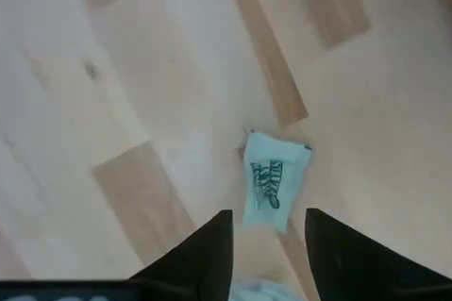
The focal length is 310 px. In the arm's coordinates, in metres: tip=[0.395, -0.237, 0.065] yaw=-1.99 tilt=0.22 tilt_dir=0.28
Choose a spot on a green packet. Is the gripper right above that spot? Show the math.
Green packet: pixel (273, 180)
Spot straight below the gripper: (279, 187)
Error right in the picture ≈ -0.003 m
Error up in the picture ≈ 0.003 m
Picture right, in the arm's axes = (cos(yaw), sin(yaw)) = (cos(-1.99), sin(-1.99)) = (-0.407, -0.913)
Picture up, in the arm's axes = (-sin(yaw), cos(yaw)) = (0.913, -0.407)
Move = error right · picture right + error up · picture up = -0.003 · (-0.407, -0.913) + 0.003 · (0.913, -0.407) = (0.004, 0.002) m
New position = tip + move = (0.395, -0.237) + (0.004, 0.002) = (0.399, -0.235) m
Length of the move = √(0.004² + 0.002²) = 0.004 m
Lined up (within 0.02 m)? 0.004 < 0.02, so yes
